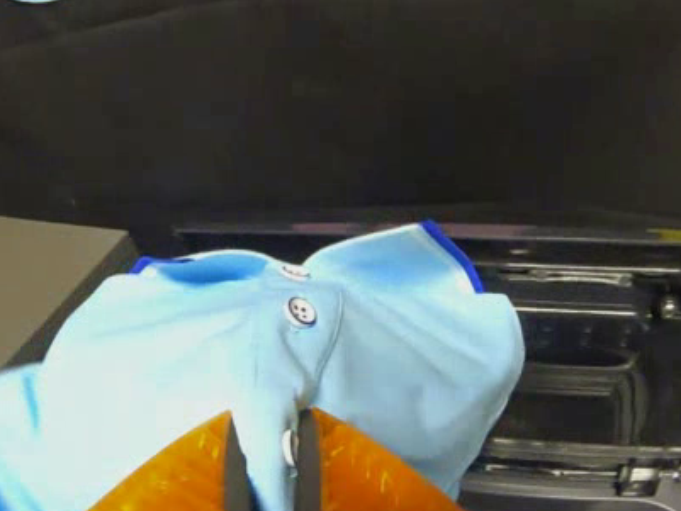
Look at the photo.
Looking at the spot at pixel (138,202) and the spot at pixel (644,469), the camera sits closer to the spot at pixel (644,469).
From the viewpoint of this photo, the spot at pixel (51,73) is 34.2 in away.
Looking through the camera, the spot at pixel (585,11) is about 23.7 in away.
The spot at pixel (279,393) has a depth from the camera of 5.9 in.
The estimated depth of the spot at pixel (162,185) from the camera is 40.4 in.
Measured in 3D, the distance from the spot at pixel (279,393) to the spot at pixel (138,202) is 40.2 in.
